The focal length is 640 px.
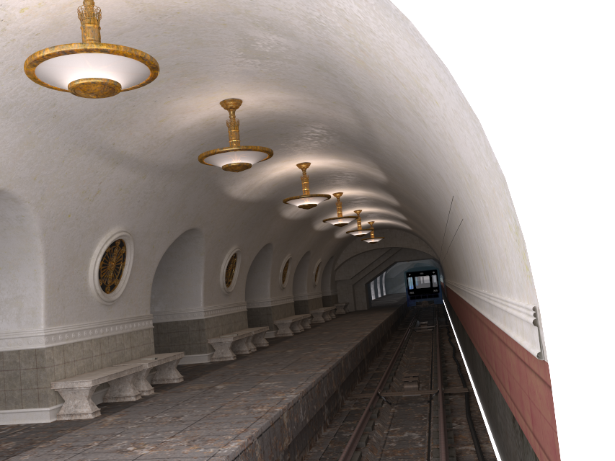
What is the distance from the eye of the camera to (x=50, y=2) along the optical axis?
17.2ft

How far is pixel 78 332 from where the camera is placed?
9.16 meters

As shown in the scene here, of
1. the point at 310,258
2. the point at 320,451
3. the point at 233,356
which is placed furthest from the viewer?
the point at 310,258

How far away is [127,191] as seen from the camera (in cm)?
957

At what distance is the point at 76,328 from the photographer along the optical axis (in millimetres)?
9119

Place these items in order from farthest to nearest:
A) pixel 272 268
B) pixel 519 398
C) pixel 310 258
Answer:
1. pixel 310 258
2. pixel 272 268
3. pixel 519 398

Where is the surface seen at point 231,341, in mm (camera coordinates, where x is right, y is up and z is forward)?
(-1686, -2480, 14147)

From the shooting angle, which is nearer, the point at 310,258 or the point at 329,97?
the point at 329,97

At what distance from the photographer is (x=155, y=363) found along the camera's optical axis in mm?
10158

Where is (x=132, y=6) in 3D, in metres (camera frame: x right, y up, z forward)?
(-1.53, 1.96, 5.55)

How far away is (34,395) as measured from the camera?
831 centimetres

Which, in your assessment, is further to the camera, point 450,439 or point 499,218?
point 450,439

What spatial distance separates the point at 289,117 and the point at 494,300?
16.9 ft

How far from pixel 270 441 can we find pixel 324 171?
27.3 feet

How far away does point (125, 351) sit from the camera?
10.5 metres

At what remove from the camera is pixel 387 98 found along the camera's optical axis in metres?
5.84

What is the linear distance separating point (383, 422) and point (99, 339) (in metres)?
5.22

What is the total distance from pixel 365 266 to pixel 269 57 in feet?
88.0

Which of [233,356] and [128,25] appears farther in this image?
[233,356]

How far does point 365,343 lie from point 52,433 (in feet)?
34.9

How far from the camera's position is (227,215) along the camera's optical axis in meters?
14.1

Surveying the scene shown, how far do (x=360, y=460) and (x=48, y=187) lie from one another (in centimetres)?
553

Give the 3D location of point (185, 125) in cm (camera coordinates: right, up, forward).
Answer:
(-172, 148, 901)
